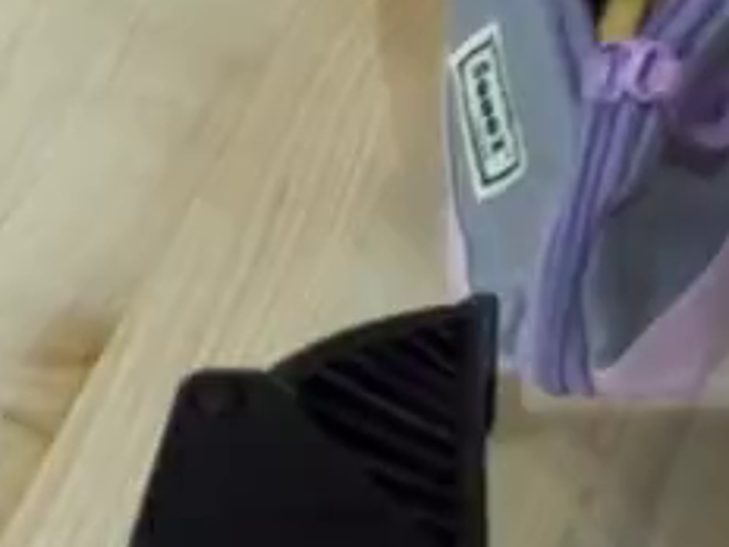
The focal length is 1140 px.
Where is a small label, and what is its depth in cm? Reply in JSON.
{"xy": [494, 149], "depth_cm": 27.8}
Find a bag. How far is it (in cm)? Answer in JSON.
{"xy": [626, 187], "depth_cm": 24.5}
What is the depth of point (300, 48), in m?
0.343
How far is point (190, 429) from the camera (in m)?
0.159
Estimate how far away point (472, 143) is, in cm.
28.8
